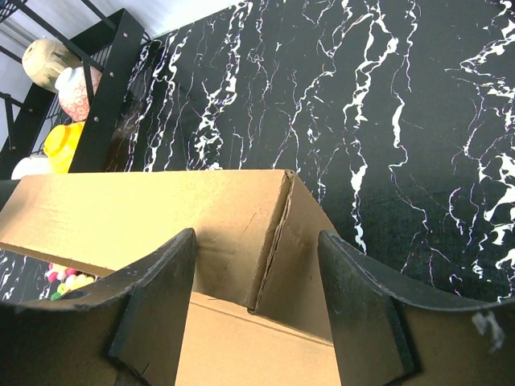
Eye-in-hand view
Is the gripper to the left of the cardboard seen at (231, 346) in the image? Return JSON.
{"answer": false}

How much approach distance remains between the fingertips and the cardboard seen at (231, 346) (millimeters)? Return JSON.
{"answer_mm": 5}

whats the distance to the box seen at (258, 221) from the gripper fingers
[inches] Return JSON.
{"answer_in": 0.7}

